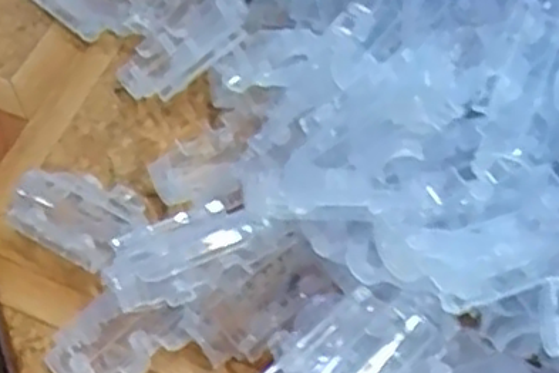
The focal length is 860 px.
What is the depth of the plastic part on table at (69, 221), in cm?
37.2
